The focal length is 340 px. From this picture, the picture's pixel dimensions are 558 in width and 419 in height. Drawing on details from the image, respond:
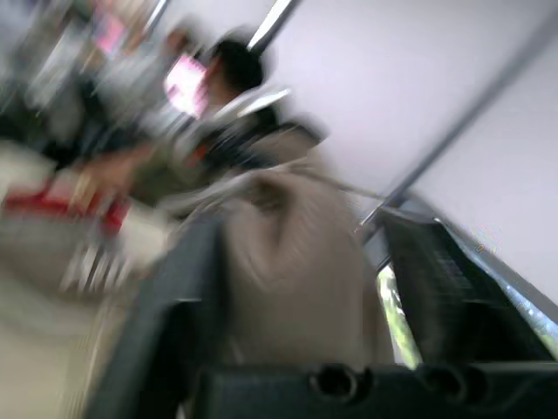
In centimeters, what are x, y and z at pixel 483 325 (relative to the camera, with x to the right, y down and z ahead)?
(4.0, 2.2, 6.6)

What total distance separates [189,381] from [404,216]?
66mm

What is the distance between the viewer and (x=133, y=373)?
0.063 metres

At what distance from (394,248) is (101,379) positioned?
7.0 centimetres

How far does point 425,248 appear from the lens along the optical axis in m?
0.077

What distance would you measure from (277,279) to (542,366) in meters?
0.052

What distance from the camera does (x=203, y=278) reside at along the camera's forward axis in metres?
0.071

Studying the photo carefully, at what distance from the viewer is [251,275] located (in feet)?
0.256

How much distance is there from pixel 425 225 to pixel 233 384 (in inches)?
2.25

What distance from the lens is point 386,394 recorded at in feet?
0.174

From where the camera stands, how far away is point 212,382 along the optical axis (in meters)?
0.056

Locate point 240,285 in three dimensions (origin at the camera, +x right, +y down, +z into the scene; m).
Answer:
(-0.009, 0.017, 0.078)

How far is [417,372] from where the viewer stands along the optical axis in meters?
0.057

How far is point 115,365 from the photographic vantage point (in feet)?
0.215

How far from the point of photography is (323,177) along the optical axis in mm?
117

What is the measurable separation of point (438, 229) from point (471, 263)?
0.039 ft

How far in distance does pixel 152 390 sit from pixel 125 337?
12 millimetres

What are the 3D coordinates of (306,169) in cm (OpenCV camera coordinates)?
(1.0, -1.5, 12.5)
